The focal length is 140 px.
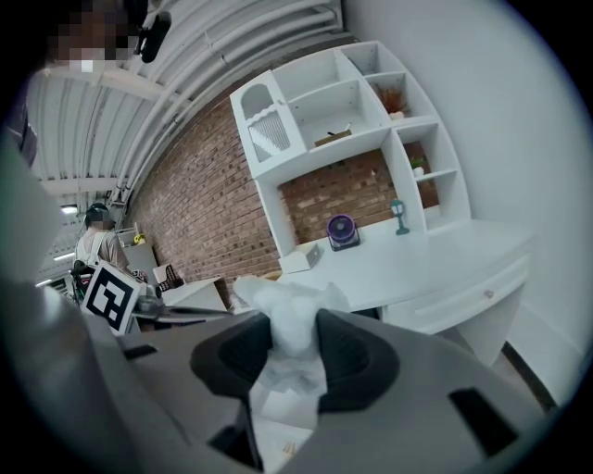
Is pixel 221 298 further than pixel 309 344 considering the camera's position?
Yes

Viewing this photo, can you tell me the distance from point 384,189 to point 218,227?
1.356m

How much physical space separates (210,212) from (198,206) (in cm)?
18.7

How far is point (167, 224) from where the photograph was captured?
1.401 metres

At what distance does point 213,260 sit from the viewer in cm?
126.1

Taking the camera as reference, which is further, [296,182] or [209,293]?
[209,293]

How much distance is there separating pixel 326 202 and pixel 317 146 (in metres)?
0.363

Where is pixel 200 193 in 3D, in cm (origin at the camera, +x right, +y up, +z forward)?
(-94.6, 43.6, 116.8)

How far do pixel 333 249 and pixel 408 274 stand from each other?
0.490m

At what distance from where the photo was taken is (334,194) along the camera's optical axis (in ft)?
2.900

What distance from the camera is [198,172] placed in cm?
113.8

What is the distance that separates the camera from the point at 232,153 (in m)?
1.018

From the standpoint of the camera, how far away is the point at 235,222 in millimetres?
1115

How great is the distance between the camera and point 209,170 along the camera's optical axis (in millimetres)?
1101

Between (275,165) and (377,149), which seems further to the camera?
(377,149)

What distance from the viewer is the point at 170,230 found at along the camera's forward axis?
4.583 feet

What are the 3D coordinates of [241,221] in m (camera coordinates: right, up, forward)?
(-0.465, 0.132, 1.099)

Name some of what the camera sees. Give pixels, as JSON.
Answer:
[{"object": "wad", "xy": [291, 315]}]
